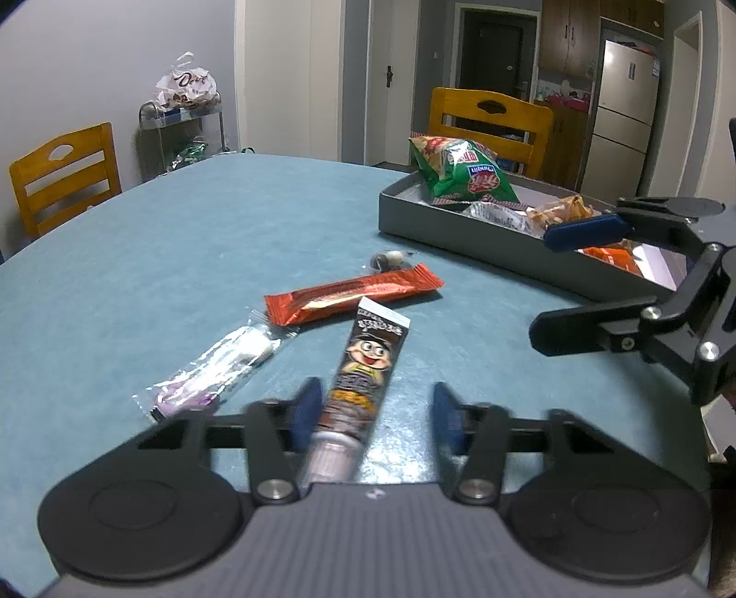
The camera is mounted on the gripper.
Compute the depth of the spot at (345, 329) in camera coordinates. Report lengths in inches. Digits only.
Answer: 8.4
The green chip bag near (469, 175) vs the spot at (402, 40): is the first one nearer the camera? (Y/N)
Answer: Y
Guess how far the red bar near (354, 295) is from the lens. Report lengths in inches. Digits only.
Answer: 8.6
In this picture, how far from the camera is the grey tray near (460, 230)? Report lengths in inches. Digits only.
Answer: 11.0
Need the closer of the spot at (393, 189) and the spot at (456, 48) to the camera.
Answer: spot at (393, 189)
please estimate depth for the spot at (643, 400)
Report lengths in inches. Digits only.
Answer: 6.5
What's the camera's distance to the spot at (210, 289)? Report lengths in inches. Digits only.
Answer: 9.4
